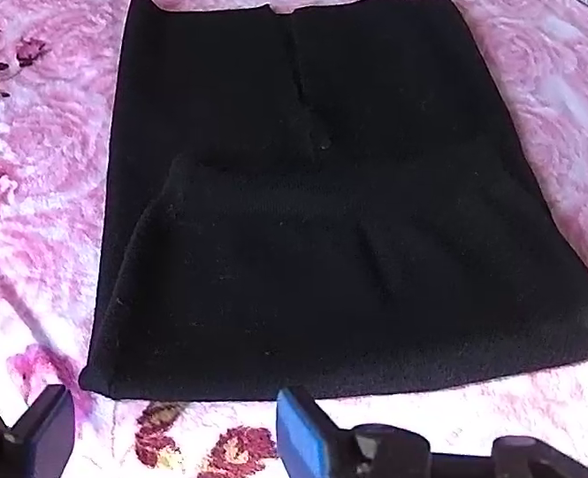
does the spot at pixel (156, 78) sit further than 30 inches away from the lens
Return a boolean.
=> false
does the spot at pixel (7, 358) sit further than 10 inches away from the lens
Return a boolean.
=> true
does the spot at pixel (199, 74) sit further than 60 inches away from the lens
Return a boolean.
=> false
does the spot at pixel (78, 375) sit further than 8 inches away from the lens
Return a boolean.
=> true
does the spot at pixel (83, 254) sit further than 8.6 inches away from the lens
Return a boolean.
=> true
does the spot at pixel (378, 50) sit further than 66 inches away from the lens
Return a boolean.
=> false
